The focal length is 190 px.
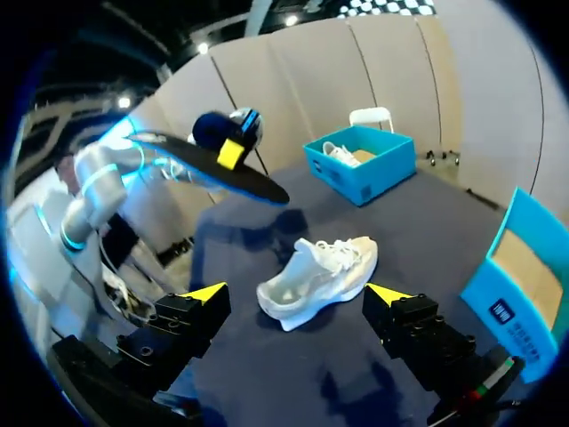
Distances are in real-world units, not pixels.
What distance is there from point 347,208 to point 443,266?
1.159 ft

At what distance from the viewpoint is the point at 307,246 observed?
31.2cm

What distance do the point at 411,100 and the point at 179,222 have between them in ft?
10.347

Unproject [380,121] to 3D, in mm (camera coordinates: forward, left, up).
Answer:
(1599, -860, 1000)

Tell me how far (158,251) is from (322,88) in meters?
2.923

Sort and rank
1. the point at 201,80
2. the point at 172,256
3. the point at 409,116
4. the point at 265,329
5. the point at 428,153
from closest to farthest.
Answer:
the point at 265,329 → the point at 201,80 → the point at 409,116 → the point at 428,153 → the point at 172,256

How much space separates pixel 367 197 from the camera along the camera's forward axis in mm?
575

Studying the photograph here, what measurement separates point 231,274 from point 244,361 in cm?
28.3

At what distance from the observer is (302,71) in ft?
4.742

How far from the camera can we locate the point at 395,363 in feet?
0.758

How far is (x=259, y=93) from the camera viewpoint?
1432 millimetres

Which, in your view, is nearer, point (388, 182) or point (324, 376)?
point (324, 376)

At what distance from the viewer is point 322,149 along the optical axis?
2.666 ft

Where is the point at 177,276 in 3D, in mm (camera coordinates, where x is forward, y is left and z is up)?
(1853, 1447, -693)

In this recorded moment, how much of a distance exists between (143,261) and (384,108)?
249.4 centimetres

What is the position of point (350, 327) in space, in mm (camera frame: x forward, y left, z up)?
(322, -108, -220)

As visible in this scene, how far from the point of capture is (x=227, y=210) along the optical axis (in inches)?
34.95

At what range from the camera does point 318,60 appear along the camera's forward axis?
136.8 centimetres

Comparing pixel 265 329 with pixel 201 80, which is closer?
pixel 265 329

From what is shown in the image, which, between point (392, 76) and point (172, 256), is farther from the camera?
point (172, 256)

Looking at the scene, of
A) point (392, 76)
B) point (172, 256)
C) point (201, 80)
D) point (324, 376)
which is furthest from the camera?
point (172, 256)

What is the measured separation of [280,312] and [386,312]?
0.950ft

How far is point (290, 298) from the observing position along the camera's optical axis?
1.165 feet
